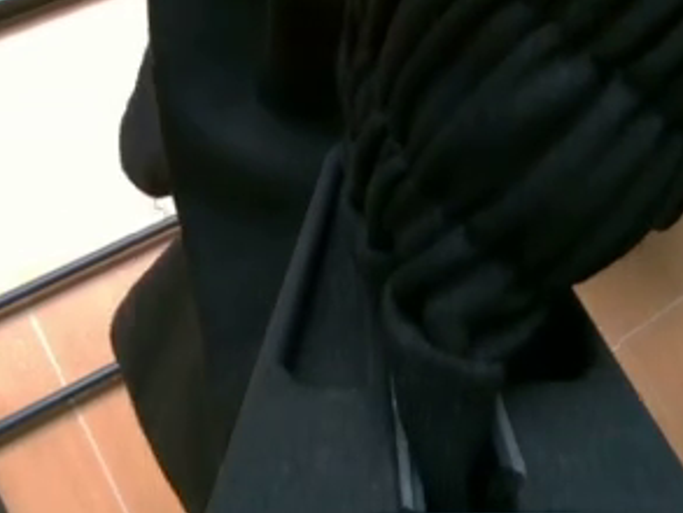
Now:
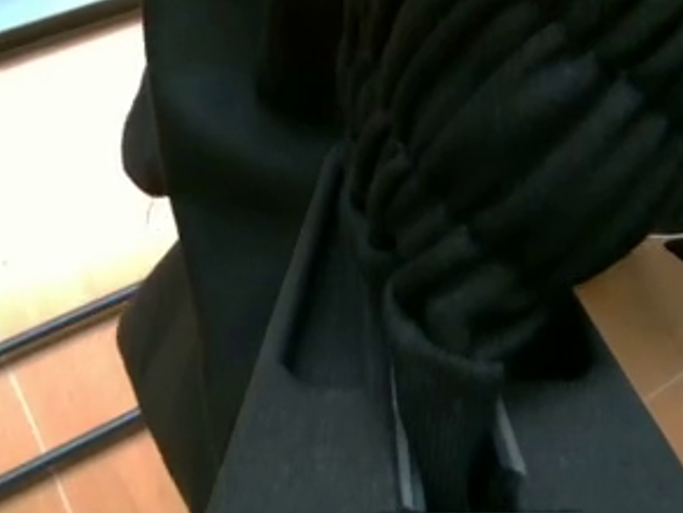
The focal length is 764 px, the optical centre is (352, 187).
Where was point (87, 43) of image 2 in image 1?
[90, 5]
